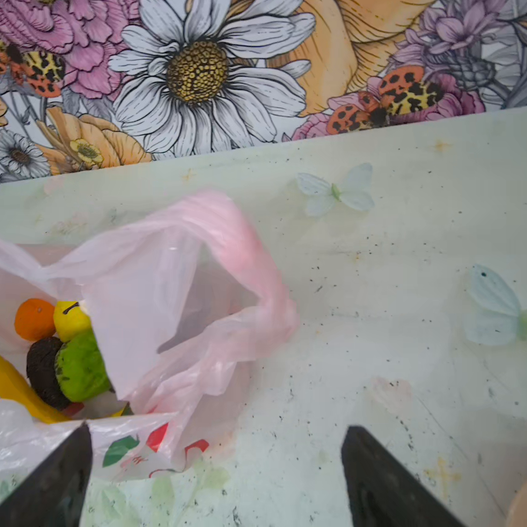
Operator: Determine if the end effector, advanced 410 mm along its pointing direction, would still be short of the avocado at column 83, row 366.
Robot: no
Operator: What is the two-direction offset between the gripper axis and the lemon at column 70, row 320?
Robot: In the gripper's own frame, pointing the fingers straight at the lemon at column 70, row 320 calls for a shift of 185 mm to the left and 142 mm down.
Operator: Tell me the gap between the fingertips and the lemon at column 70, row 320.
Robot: Distance from the fingertips to the lemon at column 70, row 320: 341 mm.
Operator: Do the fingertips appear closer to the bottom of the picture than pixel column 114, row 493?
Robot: No.
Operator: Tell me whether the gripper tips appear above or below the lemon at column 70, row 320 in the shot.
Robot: The gripper tips appear below the lemon at column 70, row 320 in the shot.
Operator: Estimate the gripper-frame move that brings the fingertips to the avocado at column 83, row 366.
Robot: Measured from the fingertips in gripper coordinates, the avocado at column 83, row 366 lies 150 mm to the left, 158 mm down and 192 mm forward.
